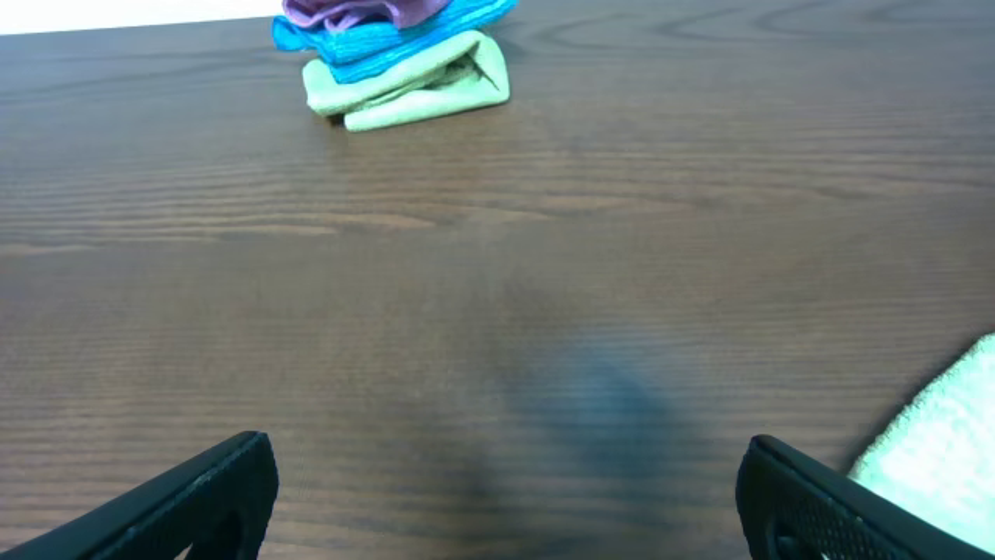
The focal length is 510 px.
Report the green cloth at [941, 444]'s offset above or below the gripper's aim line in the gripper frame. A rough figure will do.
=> down 8 centimeters
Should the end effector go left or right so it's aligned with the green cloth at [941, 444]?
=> right
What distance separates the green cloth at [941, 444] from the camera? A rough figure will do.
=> approx. 21 centimeters
